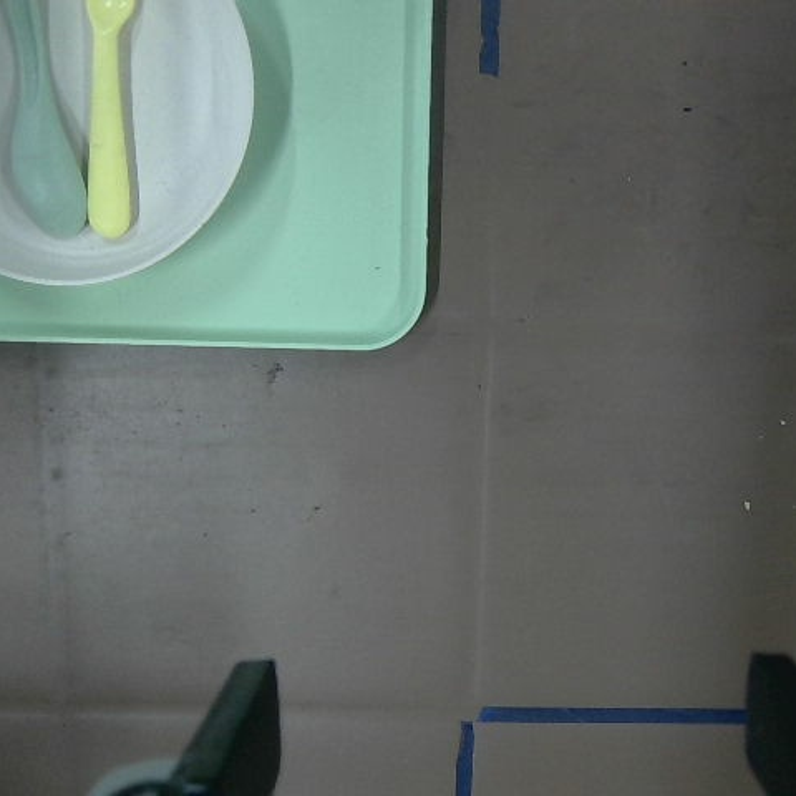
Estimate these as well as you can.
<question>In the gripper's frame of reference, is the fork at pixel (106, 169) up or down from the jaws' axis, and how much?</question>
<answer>You'd move 15.3 centimeters up.</answer>
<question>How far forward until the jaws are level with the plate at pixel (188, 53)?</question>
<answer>About 26.5 centimeters along the axis.</answer>
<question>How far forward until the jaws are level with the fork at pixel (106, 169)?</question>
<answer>About 26.0 centimeters along the axis.</answer>
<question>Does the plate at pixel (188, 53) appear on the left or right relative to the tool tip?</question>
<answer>Left, that's it.</answer>
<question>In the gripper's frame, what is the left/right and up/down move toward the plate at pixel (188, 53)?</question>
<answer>Shift 15.3 centimeters left and 21.3 centimeters up.</answer>
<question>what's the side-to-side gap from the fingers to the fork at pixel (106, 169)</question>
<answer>Just about 19.6 centimeters left.</answer>
